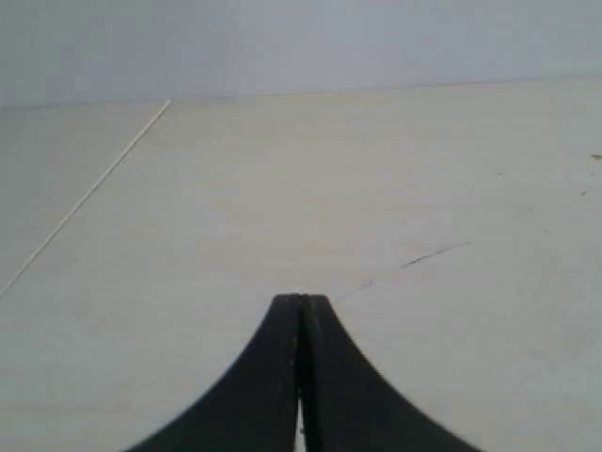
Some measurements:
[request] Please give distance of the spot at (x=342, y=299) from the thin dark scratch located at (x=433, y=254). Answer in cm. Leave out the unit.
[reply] 8.1
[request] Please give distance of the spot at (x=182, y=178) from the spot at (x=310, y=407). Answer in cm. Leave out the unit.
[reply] 45.1
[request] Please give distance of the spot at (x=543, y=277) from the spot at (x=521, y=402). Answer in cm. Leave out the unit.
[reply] 10.3
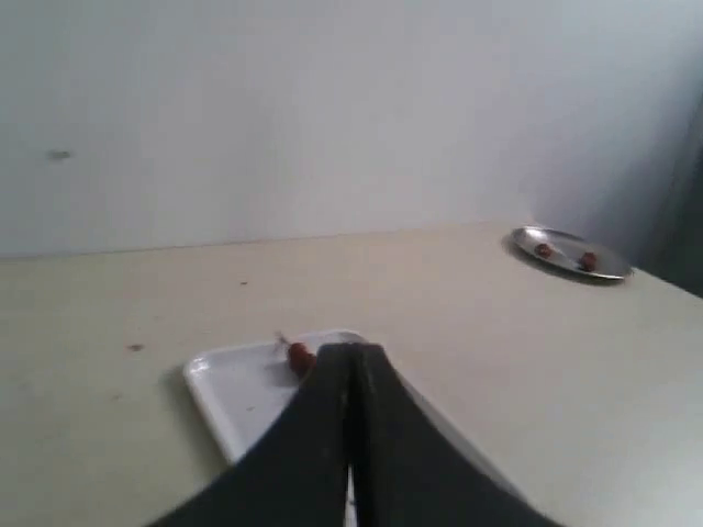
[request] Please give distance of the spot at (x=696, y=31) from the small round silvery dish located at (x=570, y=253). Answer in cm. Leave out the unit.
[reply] 56.9
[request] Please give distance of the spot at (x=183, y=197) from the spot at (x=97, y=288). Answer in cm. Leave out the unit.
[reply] 16.0
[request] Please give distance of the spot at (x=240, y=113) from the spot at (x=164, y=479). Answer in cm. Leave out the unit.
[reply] 44.1
